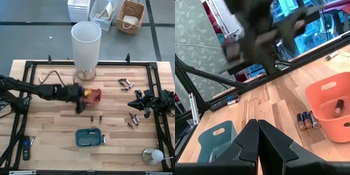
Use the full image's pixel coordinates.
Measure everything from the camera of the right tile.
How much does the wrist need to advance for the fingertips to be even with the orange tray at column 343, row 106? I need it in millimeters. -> That'd be 240 millimeters.
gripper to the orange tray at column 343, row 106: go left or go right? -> Right, judging by the image.
